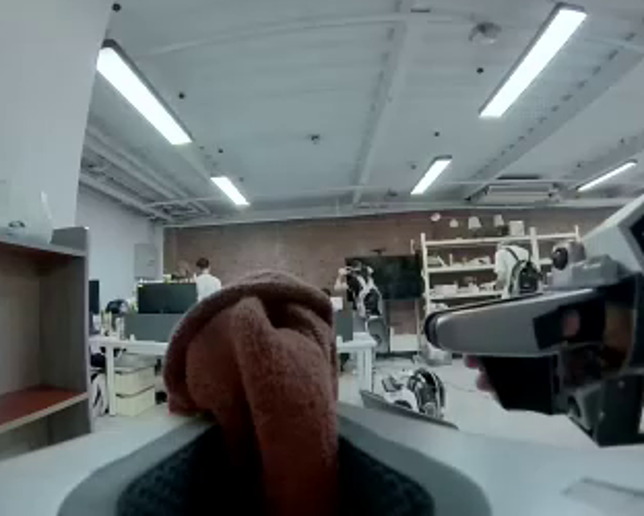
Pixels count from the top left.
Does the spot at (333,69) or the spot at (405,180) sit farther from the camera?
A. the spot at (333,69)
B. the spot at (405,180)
B. the spot at (405,180)
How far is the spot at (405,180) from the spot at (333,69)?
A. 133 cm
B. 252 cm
B. 252 cm
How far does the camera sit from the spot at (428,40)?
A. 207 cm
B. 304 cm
A. 207 cm
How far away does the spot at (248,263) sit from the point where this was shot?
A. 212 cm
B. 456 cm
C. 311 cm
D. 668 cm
B. 456 cm
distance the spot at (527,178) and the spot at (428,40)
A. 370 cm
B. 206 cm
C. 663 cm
A. 370 cm
